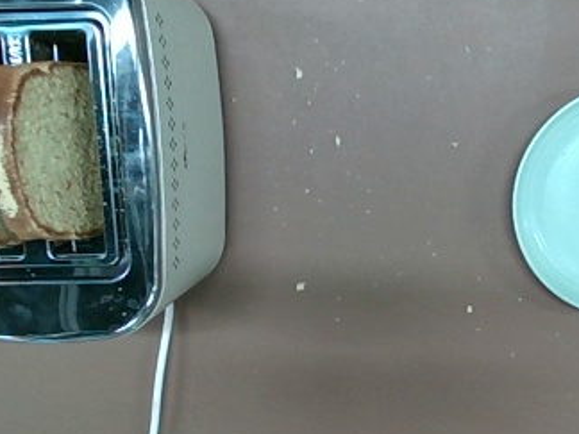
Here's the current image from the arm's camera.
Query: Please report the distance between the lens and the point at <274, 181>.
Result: 24.2 in
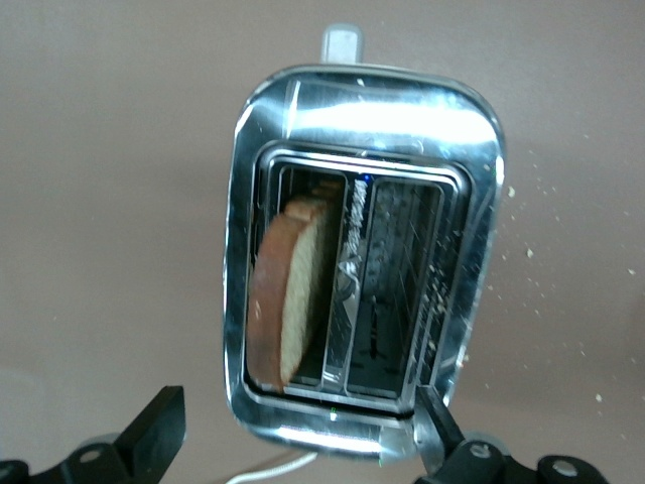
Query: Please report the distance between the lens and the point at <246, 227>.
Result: 8.9 in
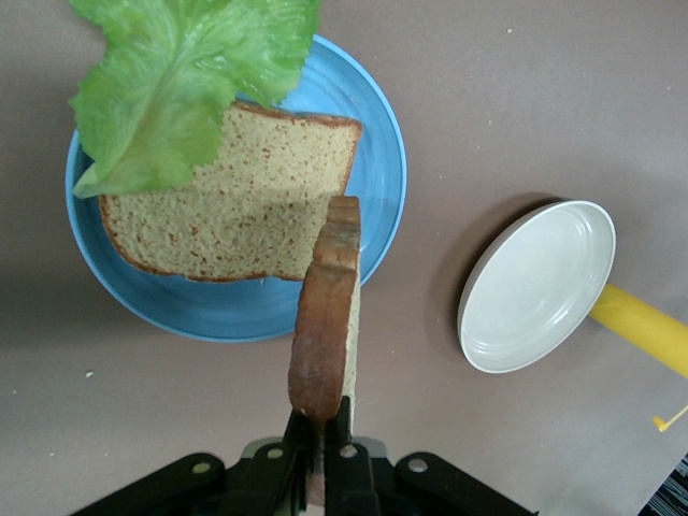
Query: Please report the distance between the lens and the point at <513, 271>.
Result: 16.8 in
